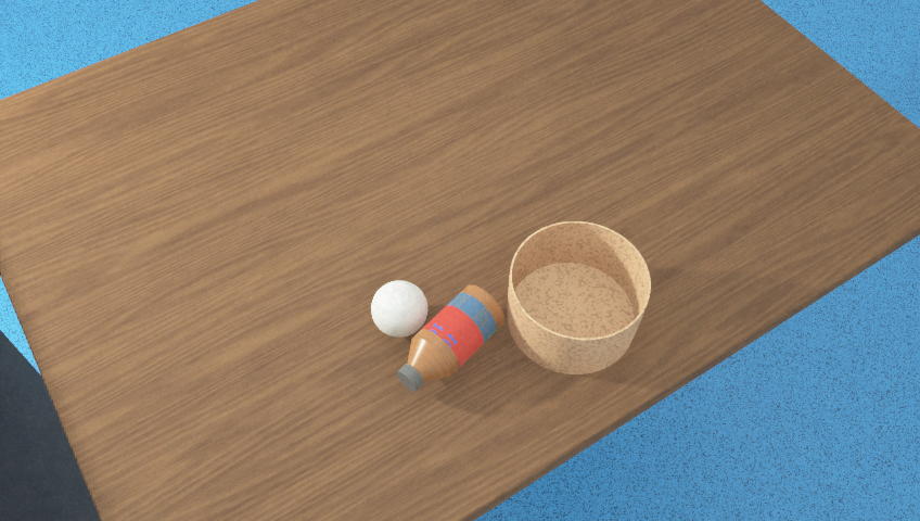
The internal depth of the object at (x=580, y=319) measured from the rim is 8.3 cm.
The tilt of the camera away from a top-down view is 34°.
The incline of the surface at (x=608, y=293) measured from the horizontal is 0°.
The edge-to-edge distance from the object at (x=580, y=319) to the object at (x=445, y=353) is 0.7 cm.
